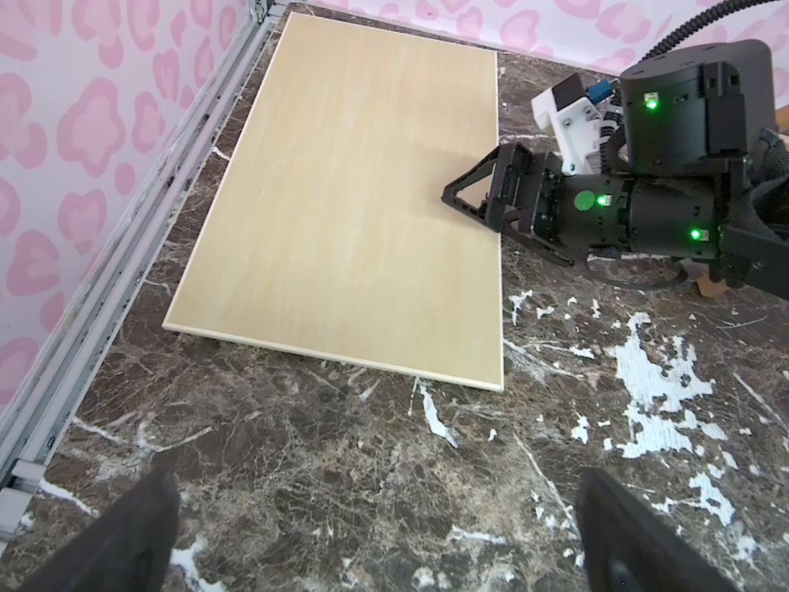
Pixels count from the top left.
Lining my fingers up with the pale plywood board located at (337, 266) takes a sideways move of 3.8 cm to the left.
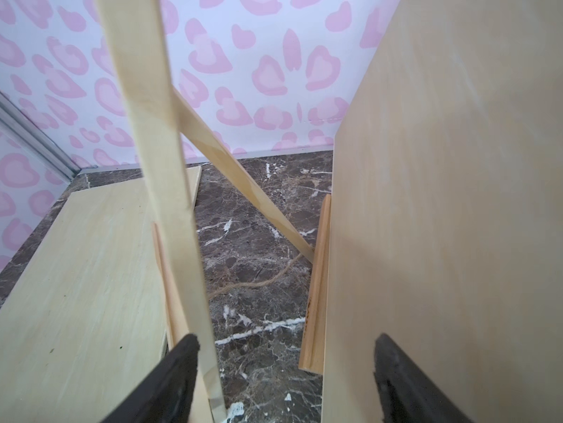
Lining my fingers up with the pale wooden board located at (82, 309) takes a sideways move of 29.7 cm to the left.
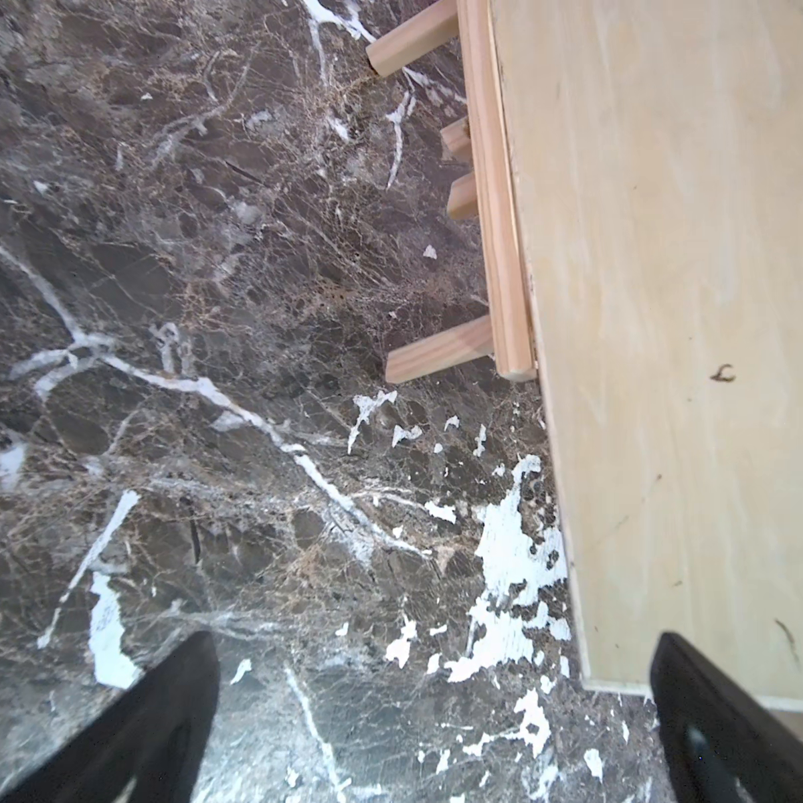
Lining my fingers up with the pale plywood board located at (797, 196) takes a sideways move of 11.5 cm to the right.
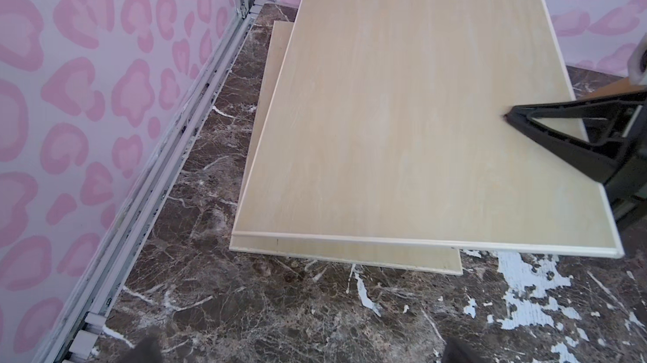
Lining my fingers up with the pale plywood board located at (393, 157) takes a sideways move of 8.5 cm to the right.
